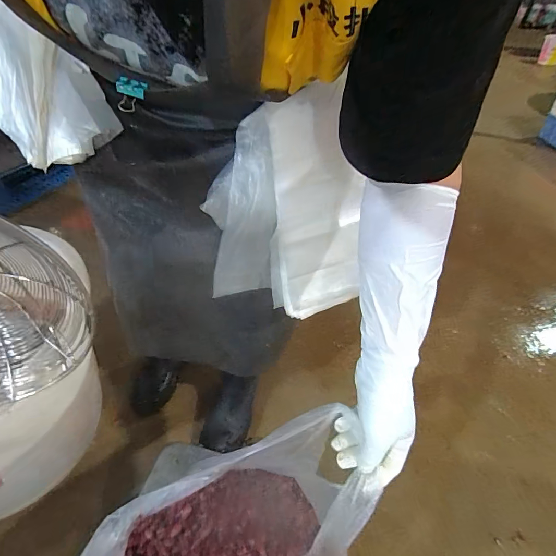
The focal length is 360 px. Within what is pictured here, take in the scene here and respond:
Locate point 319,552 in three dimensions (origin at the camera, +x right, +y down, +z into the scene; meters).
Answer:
(0.045, 0.296, 0.390)

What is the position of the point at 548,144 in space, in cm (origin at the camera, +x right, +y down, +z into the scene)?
(165.0, -81.5, 220.1)

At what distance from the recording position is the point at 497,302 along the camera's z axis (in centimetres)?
119.3

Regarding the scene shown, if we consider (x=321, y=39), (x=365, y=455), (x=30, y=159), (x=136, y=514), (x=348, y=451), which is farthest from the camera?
(x=136, y=514)

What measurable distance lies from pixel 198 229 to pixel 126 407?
516mm

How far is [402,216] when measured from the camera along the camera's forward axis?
327 mm

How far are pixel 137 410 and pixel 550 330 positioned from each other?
1272 mm

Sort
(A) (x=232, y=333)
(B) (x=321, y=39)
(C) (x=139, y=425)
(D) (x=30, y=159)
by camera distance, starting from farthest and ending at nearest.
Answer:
(C) (x=139, y=425) → (A) (x=232, y=333) → (D) (x=30, y=159) → (B) (x=321, y=39)

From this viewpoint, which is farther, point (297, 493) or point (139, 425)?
point (139, 425)

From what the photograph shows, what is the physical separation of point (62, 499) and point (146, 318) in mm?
402

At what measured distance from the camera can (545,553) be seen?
2.233 feet

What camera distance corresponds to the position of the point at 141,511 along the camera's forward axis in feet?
1.669

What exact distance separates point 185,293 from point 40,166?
271mm

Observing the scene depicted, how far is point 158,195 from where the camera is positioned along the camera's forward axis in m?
0.504

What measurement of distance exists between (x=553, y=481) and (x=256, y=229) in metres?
0.839

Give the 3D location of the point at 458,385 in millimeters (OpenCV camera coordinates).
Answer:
(504, 301, 1011)

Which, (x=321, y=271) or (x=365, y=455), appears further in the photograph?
(x=321, y=271)

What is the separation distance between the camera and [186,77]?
10.48 inches

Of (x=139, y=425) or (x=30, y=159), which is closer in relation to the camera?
(x=30, y=159)

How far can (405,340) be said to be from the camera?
338 millimetres

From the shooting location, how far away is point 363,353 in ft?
1.208

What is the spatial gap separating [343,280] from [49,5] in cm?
41.7

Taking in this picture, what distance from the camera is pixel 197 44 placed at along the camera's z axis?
232 millimetres
